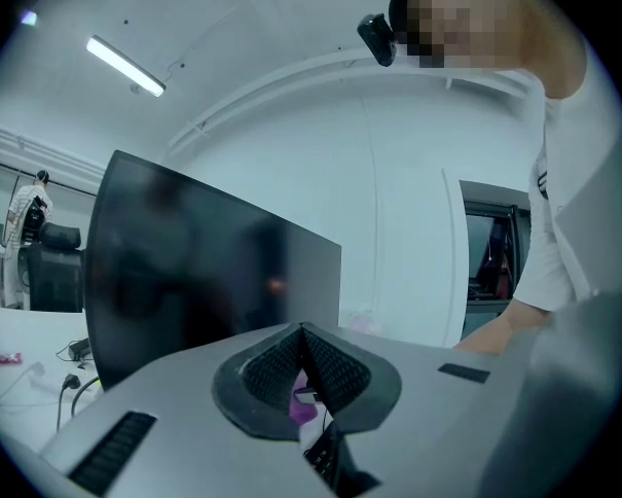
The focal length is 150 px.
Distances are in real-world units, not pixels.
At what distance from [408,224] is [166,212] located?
3.758ft

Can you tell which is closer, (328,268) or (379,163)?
(328,268)

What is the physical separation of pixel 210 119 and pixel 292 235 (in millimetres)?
2564

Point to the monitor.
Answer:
(203, 283)

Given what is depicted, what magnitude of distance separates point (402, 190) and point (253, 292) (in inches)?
45.21

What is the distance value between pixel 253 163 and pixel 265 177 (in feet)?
1.029

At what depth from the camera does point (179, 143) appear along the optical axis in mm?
1798

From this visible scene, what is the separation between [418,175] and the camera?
93.8cm

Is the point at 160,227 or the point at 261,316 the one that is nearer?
the point at 160,227

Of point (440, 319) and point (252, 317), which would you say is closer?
point (252, 317)

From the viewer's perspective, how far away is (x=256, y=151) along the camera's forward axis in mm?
1526

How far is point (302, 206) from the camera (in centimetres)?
123.1

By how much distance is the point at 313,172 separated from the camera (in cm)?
123.8

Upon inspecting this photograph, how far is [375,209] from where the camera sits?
3.367 ft

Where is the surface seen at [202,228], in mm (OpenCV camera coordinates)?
(-124, -23, 153)

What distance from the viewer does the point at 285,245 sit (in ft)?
0.940

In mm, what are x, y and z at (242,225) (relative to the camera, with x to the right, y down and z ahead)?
(-96, -32, 203)

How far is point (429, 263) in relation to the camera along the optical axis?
0.862 meters
